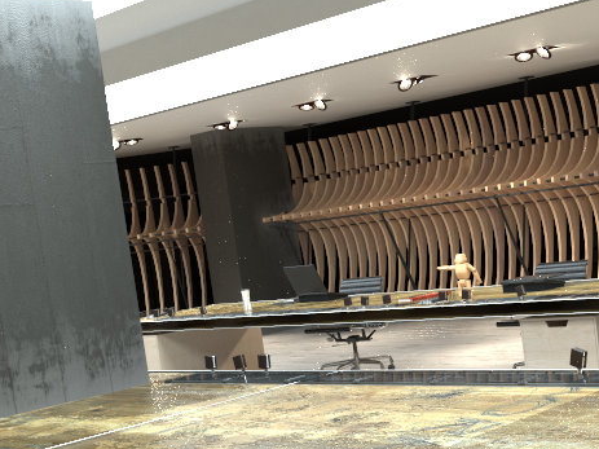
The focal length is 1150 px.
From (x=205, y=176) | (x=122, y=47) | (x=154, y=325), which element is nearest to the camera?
(x=122, y=47)

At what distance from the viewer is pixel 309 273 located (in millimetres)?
9350

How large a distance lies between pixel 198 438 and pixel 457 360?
6694 mm

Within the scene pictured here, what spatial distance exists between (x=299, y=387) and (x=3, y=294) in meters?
1.38

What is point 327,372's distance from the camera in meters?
4.97

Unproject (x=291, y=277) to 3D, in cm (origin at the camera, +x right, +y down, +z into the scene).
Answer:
(-6, 44, 954)

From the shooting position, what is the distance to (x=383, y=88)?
12.9 metres

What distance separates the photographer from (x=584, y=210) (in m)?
12.8

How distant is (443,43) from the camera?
32.5ft

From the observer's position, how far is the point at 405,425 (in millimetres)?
3463

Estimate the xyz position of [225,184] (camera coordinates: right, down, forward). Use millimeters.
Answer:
(-953, -517, 15337)

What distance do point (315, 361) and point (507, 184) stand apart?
3.05 m

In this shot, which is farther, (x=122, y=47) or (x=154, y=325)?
(x=154, y=325)

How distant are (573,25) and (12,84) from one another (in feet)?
19.3

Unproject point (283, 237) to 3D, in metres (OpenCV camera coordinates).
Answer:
(-0.20, 0.18, 15.89)

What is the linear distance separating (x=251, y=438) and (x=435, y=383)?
0.83 m

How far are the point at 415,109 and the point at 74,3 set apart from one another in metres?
12.4

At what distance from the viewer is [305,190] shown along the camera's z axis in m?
16.0

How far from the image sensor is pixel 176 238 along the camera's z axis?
16.4m

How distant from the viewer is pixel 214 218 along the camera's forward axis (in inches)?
614

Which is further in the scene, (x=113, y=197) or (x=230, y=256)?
(x=230, y=256)

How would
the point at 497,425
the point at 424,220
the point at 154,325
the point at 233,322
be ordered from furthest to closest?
the point at 424,220 > the point at 154,325 > the point at 233,322 > the point at 497,425

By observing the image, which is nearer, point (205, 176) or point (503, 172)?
point (503, 172)
